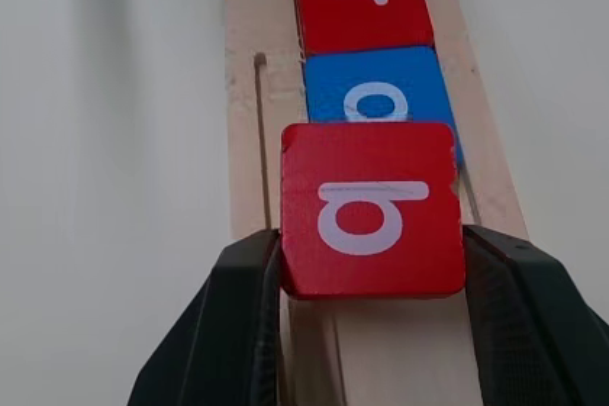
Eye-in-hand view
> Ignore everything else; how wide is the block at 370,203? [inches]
Approx. 1.2 in.
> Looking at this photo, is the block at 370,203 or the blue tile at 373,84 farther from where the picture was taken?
The blue tile.
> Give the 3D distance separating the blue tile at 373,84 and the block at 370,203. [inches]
Approx. 1.6 in.
